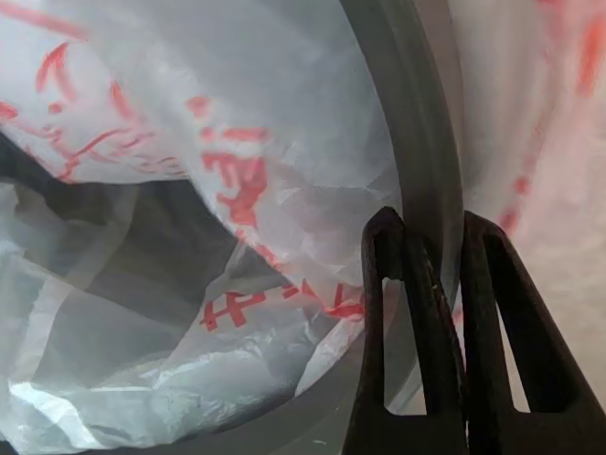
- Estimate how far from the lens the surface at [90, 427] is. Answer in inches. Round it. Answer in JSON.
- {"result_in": 8}
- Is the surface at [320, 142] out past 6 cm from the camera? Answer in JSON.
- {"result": true}
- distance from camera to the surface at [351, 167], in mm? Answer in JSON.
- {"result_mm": 131}
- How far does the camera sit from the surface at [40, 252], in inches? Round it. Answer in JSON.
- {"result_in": 9}
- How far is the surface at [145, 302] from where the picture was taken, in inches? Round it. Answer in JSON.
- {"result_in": 8}
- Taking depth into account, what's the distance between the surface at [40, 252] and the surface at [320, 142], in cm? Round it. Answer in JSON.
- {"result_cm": 13}
